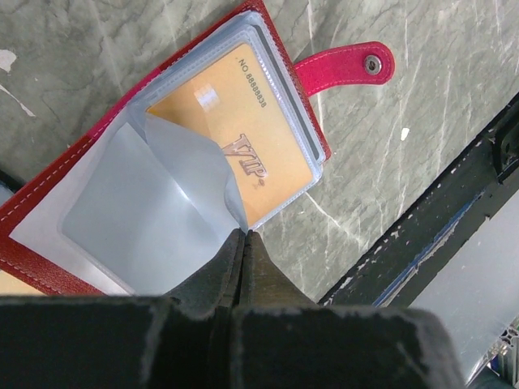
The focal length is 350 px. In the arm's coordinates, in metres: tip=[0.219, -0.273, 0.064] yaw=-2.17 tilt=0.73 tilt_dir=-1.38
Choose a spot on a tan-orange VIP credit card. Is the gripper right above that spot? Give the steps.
Tan-orange VIP credit card: pixel (259, 121)
Where the gripper would land: (219, 213)
Gap right in the picture ≈ 0.025 m
Gap up in the picture ≈ 0.041 m
Picture right, in the arm's axes = (cos(yaw), sin(yaw)) = (cos(-2.17), sin(-2.17)) = (-0.564, -0.826)
Picture up, in the arm's axes = (-sin(yaw), cos(yaw)) = (0.826, -0.564)
Move = gap right × picture right + gap up × picture up = 0.025 × (-0.564, -0.826) + 0.041 × (0.826, -0.564) = (0.020, -0.044) m
Goal = tip + move = (0.219, -0.273) + (0.020, -0.044) = (0.239, -0.317) m
Length of the move = √(0.020² + (-0.044)²) = 0.048 m
Lined up (within 0.02 m)? 0.048 ≥ 0.02, so no
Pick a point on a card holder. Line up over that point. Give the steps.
Card holder: pixel (23, 258)
Where the gripper would land: (219, 213)
Gap right in the picture ≈ -0.083 m
Gap up in the picture ≈ -0.005 m
Picture right, in the arm's axes = (cos(yaw), sin(yaw)) = (cos(-2.17), sin(-2.17)) = (-0.564, -0.826)
Picture up, in the arm's axes = (-sin(yaw), cos(yaw)) = (0.826, -0.564)
Move = gap right × picture right + gap up × picture up = -0.083 × (-0.564, -0.826) + (-0.005) × (0.826, -0.564) = (0.043, 0.071) m
Goal = tip + move = (0.219, -0.273) + (0.043, 0.071) = (0.262, -0.202) m
Length of the move = √(0.043² + 0.071²) = 0.083 m
Lined up to begin with (within 0.02 m)? 0.083 ≥ 0.02, so no
